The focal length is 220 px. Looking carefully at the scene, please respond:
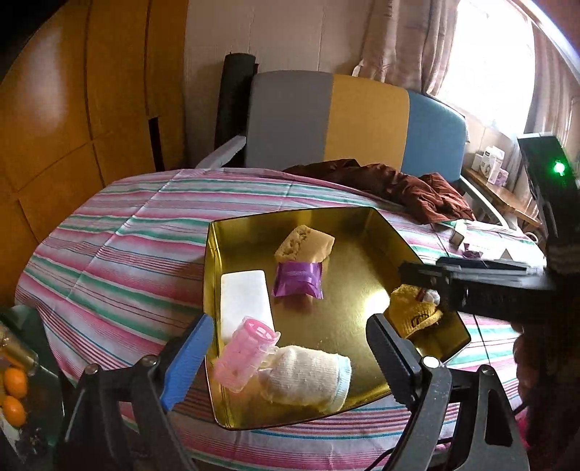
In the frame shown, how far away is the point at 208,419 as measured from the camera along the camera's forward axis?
0.165 meters

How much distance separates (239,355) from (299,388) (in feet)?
0.184

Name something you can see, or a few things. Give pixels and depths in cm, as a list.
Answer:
- pink plastic cup [245,353]: 16.1 cm
- white block [245,303]: 25.0 cm
- purple packet [298,279]: 26.8 cm
- gold tin tray [363,254]: 35.4 cm
- dark red cloth [410,187]: 45.3 cm
- white sock [308,375]: 16.5 cm

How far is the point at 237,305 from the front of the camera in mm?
247

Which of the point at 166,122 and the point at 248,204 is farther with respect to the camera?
the point at 166,122

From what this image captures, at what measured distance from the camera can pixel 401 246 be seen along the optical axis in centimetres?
30.7

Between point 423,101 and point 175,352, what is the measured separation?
124.3 centimetres

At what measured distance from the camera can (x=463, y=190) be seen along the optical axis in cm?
86.9

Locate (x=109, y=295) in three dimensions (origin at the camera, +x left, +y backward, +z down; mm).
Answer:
(275, -256, 63)

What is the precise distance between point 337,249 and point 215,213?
24.5cm

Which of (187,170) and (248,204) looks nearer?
(248,204)

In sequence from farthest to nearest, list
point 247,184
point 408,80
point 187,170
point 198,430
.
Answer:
point 408,80 > point 187,170 > point 247,184 > point 198,430

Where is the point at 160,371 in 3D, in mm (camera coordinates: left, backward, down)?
(49, -66, 45)

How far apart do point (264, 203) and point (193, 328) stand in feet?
1.271

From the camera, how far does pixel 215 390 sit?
0.162m

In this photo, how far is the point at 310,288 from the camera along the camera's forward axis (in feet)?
0.863

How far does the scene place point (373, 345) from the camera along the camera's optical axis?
3.92 inches

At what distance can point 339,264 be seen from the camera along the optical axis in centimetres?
33.3
